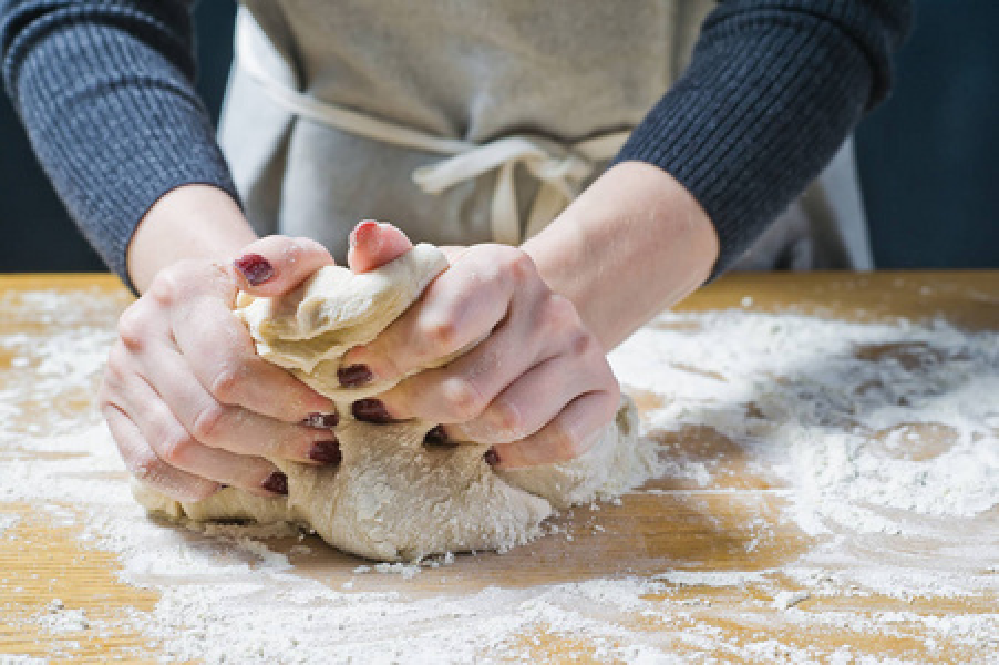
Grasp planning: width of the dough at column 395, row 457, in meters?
0.190
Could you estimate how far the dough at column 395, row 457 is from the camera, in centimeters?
69.0
